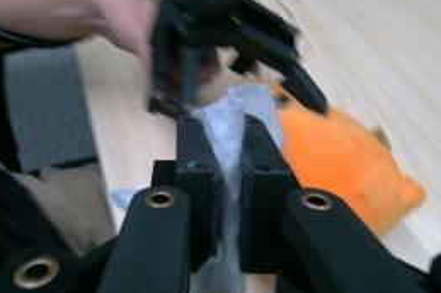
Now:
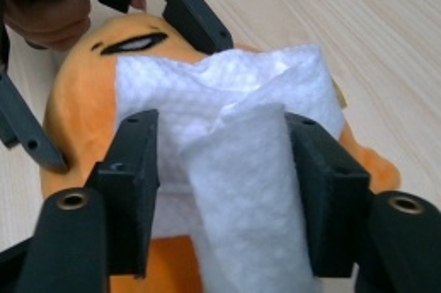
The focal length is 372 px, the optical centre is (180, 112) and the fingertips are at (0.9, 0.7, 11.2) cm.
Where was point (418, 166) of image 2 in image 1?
[434, 193]
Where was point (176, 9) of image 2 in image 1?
[292, 81]
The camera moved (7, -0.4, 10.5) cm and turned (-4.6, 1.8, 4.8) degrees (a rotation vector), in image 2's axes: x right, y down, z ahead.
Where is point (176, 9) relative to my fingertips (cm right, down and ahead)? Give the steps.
Match in image 1: (292, 81)
Lens distortion: small
Without the rotation = (292, 81) rotated by (4.6, -1.8, -4.8) degrees = (276, 42)
Disparity in x = 276 − 176 = 100 px
Pixels from centre = 276 − 180 = 96 px
Depth = (focal length × move right − pixels from centre × move ahead) / disparity = (372 × 7 − 96 × 10.5) / 100 = (2604 − 1008) / 100 = 1596 / 100 = 16.0 cm
Right of the camera = (x − centre x) × depth / focal length = (176 − 180) × 16.0 / 372 = -0.2 cm
Down from the camera = (y − centre y) × depth / focal length = (9 − 112) × 16.0 / 372 = -4.4 cm
From the fingertips = (right, down, depth) − fingertips = (-0.2, -4.4, 16.0) − (0.9, 0.7, 11.2) = (-1.1, -5.1, 4.8) cm
Between the fingers? no
